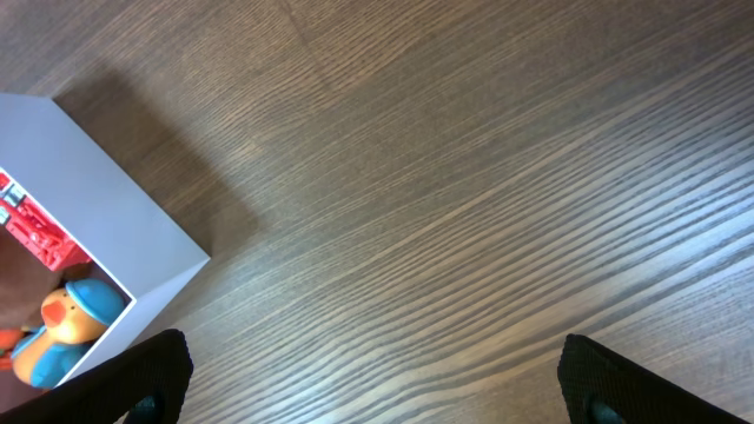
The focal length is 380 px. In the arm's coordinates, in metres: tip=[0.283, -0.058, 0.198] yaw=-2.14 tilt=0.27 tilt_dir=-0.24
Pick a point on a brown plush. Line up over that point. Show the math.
Brown plush: at (30, 280)
Spot straight below the gripper: (398, 208)
Offset right in the image ≈ -0.284 m
Offset up in the image ≈ -0.056 m
Image right, in the arm's axes = (cos(yaw), sin(yaw)) = (cos(-2.14), sin(-2.14)) = (-0.539, -0.842)
Image up, in the arm's axes = (-sin(yaw), cos(yaw)) = (0.842, -0.539)
Move = offset right × image right + offset up × image up = -0.284 × (-0.539, -0.842) + (-0.056) × (0.842, -0.539) = (0.106, 0.269) m
Target = tip + move = (0.283, -0.058) + (0.106, 0.269) = (0.389, 0.211) m
Distance to move = √(0.106² + 0.269²) = 0.289 m
Lined up already (within 0.02 m)? 0.289 ≥ 0.02, so no
